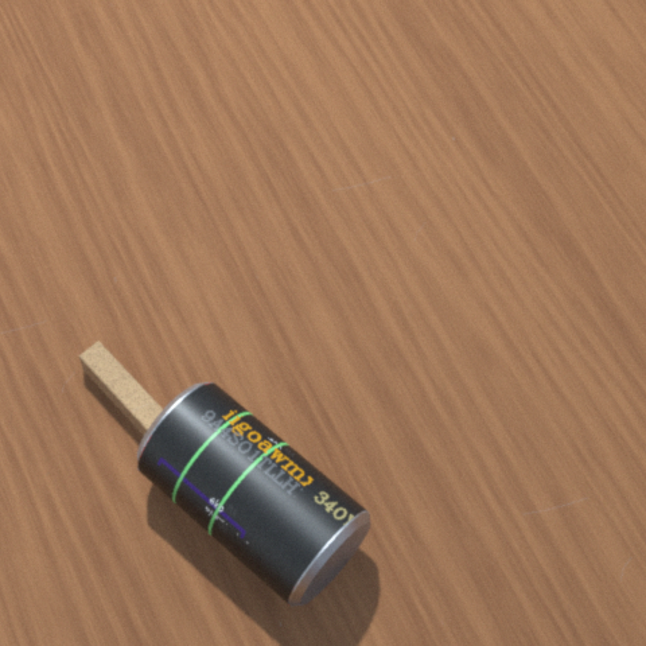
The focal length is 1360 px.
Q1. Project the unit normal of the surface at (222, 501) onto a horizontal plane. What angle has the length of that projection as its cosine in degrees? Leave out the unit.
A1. 51

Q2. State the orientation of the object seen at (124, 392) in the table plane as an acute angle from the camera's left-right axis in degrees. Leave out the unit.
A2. 47

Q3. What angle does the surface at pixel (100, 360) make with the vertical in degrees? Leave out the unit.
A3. 90

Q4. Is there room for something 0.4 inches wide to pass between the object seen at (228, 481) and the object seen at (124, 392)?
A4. No

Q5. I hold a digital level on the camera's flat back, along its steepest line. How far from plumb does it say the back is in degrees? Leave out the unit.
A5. 64

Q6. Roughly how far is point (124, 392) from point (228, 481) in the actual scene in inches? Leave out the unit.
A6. 4.1

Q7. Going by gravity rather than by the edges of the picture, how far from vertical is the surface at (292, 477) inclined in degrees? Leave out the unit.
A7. 65

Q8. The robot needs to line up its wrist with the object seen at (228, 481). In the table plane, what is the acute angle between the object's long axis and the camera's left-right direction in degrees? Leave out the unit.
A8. 41

